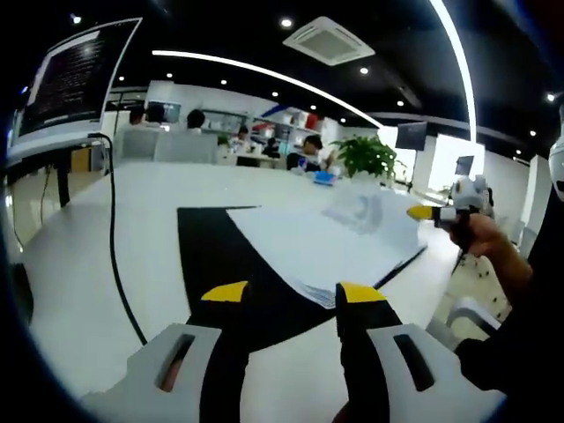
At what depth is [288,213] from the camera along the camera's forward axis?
0.422 meters

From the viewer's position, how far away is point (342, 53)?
1912mm

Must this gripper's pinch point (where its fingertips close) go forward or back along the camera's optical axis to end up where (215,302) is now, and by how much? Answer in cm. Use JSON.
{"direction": "back", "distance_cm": 4.6}

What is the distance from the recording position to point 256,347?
0.111 metres

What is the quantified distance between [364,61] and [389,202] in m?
3.577

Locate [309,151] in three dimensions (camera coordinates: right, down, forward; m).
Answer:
(0.220, -0.626, 2.043)

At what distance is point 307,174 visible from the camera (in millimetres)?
1231

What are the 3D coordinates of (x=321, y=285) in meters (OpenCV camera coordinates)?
(0.035, 0.090, 0.197)

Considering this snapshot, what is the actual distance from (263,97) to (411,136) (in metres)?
4.552

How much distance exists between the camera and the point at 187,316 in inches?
4.73

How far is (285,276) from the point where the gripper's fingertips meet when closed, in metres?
0.089

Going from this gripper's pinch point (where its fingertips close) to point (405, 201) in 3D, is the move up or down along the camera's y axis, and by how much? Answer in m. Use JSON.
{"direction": "up", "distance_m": 0.061}

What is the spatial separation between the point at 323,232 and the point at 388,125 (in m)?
6.234

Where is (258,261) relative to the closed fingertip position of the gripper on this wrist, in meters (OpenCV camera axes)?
(-0.038, 0.020, 0.105)

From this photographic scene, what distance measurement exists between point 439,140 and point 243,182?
5707 mm

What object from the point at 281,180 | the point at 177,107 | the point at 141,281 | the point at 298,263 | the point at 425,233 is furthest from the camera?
the point at 177,107

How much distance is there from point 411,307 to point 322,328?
122 mm

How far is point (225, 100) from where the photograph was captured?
173.43 inches

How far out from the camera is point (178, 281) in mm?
157

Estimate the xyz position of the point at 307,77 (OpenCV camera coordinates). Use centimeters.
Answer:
(41.9, -306.0, 363.8)

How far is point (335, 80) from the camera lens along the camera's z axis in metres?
3.564

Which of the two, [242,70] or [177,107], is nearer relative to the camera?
[177,107]

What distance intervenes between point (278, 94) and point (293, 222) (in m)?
5.783

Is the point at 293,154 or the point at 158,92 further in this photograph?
the point at 158,92

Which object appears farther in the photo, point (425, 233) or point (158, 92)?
point (158, 92)

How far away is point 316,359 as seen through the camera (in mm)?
107

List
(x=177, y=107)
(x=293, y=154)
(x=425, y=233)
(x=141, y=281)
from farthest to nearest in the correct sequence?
1. (x=177, y=107)
2. (x=293, y=154)
3. (x=425, y=233)
4. (x=141, y=281)
